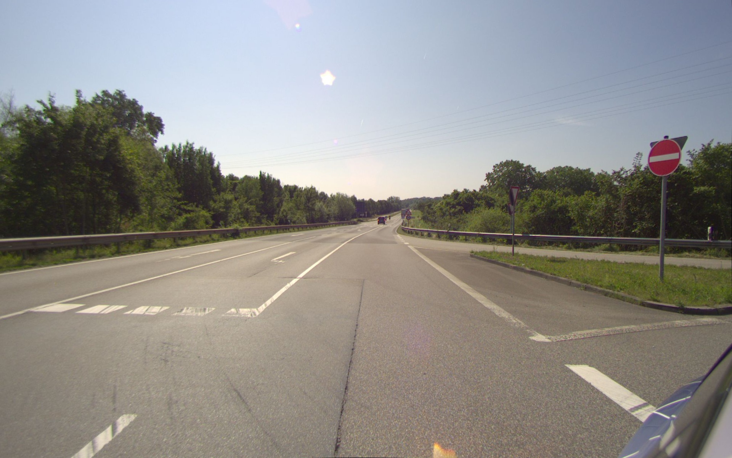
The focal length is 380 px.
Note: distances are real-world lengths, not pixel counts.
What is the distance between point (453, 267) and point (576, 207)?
62.8 ft

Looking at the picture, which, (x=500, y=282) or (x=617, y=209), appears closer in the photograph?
(x=500, y=282)

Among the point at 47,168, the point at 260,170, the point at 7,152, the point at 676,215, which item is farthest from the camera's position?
the point at 260,170

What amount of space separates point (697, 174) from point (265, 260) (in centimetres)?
2454

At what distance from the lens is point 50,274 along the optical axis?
364 inches

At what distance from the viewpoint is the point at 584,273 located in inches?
367

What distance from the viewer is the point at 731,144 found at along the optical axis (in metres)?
20.1

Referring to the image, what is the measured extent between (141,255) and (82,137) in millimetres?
7024

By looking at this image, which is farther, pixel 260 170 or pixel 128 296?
pixel 260 170

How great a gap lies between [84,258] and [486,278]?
41.5 ft

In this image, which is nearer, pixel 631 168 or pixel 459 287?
pixel 459 287

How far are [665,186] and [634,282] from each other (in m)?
20.9

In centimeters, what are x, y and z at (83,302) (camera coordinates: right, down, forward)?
(-467, 125, 636)

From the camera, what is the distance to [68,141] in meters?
16.4

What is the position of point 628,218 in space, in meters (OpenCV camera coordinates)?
(16.88, -0.40, 23.87)

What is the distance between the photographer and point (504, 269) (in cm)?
1142

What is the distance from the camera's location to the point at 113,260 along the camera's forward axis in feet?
41.0

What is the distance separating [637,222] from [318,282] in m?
22.7

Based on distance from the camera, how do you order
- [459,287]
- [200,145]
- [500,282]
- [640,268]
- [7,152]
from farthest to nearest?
[200,145] > [7,152] > [640,268] > [500,282] > [459,287]

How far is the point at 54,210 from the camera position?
1700 centimetres

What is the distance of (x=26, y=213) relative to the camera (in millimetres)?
16912

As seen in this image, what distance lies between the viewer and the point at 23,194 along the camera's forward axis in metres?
18.7

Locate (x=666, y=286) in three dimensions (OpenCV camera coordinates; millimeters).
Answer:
(6033, 1174, 7475)
